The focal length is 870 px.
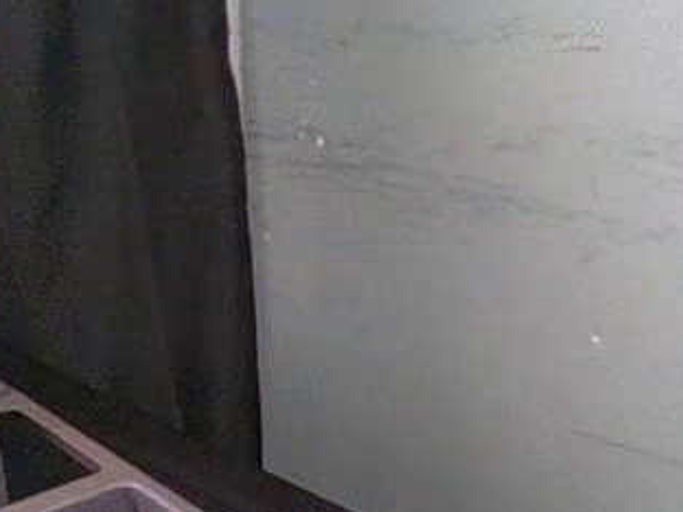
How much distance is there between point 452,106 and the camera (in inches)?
31.18

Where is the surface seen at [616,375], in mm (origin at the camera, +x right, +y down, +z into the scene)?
(234, 102, 724)

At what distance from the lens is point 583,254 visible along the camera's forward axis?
72.7cm

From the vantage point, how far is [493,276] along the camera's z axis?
31.24 inches

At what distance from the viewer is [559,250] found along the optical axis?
74.3cm

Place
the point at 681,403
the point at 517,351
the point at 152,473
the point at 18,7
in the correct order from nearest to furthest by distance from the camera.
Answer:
the point at 152,473 < the point at 681,403 < the point at 517,351 < the point at 18,7

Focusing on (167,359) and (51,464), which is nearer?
(51,464)

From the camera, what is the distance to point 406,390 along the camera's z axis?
0.89 metres

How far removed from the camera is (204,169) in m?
0.95

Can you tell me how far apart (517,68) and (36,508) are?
0.61m

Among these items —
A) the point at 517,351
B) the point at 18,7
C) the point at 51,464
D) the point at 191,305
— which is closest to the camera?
the point at 51,464

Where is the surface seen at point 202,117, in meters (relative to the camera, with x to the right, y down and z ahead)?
(-0.148, -0.147, 0.945)

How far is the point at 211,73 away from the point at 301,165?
0.14 m

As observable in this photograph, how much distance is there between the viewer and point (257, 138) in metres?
0.98

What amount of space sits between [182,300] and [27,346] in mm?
176

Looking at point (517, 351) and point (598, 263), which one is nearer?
point (598, 263)

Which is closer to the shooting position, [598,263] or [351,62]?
[598,263]

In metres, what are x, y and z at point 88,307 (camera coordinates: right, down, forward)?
(-0.281, 0.059, 0.965)

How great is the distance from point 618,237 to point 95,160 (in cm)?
54.2

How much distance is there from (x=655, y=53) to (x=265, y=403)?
2.010 feet

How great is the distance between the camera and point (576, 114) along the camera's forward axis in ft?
2.33

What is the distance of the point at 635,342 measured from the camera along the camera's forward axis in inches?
27.90

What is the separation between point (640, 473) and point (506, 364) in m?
0.15
